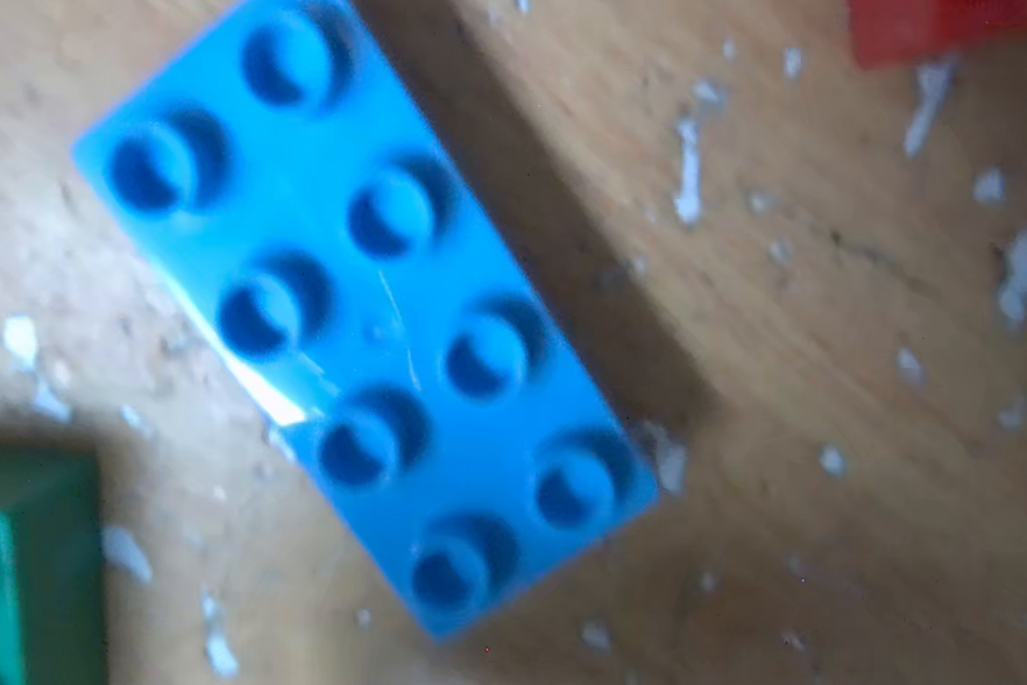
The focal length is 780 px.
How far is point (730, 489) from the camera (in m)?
0.104
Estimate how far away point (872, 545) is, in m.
0.106
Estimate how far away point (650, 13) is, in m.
0.091
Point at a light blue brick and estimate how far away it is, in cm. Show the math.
Position in the image: (273, 169)
Endpoints: (253, 396), (489, 220)
Span in pixels = √((489 - 253)² + (396 - 220)²) = 294 px
Actual span ≈ 3.1 cm
Distance from the camera = focal length · actual span / span in pixels = 780 · 3.1 / 294 = 8.2 cm
